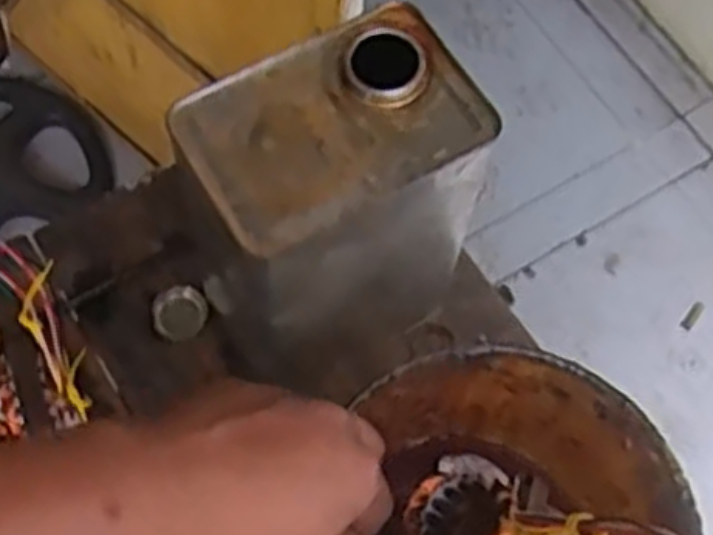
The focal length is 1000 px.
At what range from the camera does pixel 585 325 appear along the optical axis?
153.1 centimetres

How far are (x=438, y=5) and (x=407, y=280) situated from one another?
1.271 m

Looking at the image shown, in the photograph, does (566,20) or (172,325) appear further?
(566,20)

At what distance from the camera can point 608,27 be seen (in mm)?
1767

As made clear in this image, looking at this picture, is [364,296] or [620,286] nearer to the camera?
[364,296]

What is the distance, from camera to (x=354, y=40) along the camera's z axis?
555 millimetres

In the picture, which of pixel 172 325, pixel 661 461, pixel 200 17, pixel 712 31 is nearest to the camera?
pixel 661 461

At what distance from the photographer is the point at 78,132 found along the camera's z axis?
1.613 metres

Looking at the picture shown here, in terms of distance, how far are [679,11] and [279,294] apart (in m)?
1.388

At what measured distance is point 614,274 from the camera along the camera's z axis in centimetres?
157.0

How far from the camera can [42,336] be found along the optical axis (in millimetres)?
656

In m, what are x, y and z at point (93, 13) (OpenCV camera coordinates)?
(-0.339, -0.328, 1.277)

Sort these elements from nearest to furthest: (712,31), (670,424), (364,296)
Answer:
(364,296)
(670,424)
(712,31)

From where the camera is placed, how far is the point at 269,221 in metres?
0.509

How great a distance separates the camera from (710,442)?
146.1cm

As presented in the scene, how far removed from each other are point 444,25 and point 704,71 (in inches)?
17.84

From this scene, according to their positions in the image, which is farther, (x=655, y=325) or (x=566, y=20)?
(x=566, y=20)

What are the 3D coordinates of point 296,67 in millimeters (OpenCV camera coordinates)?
(-34, -112, 557)

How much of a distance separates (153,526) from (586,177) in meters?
1.408

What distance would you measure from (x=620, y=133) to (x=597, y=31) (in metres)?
0.207

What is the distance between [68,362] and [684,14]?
1.389 m

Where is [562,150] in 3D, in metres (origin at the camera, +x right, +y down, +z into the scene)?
(0.346, -0.197, 1.698)

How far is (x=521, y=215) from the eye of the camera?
1.623 meters
